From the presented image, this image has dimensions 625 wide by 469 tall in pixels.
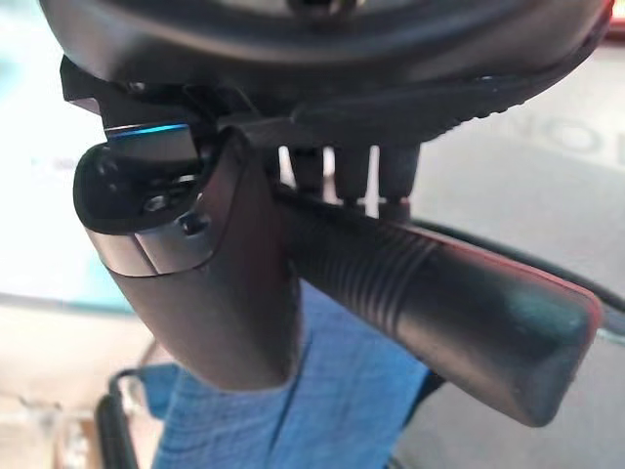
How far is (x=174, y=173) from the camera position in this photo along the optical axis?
6.1cm

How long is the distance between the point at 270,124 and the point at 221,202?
0.02 m

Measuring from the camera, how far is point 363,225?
0.09 metres

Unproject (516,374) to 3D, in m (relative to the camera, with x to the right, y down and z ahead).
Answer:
(0.042, 0.027, 0.060)

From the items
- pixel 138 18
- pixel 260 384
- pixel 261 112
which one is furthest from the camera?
pixel 260 384

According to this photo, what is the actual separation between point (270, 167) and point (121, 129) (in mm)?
59

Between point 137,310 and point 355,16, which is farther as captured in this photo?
point 137,310

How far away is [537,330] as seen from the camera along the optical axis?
59 mm

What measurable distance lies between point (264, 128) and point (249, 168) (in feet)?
0.03

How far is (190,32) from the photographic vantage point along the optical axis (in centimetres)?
4.2

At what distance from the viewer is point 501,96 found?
56 mm

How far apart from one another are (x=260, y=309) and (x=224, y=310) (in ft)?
0.03

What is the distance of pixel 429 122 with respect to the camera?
64mm

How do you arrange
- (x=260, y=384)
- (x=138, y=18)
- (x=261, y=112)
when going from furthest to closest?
1. (x=260, y=384)
2. (x=261, y=112)
3. (x=138, y=18)

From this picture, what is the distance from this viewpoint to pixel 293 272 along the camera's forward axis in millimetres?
94

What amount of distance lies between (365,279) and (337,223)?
22 millimetres

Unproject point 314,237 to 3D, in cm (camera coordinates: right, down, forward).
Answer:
(0.1, -0.2, 9.2)

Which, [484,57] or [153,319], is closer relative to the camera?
[484,57]

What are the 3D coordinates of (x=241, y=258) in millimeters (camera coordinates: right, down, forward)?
(-16, 3, 67)

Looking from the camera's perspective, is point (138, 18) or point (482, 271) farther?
point (482, 271)

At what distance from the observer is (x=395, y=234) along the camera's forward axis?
3.18 inches

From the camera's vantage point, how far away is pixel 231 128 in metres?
0.06

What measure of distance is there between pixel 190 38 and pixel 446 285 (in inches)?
2.63
